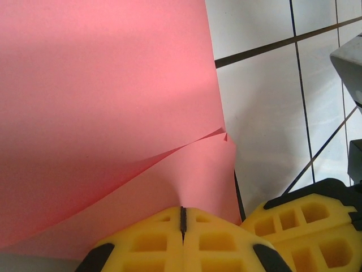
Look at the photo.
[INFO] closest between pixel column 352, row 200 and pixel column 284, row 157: pixel column 352, row 200
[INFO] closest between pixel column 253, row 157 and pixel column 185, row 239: pixel column 185, row 239
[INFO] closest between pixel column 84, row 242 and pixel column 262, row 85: pixel column 84, row 242
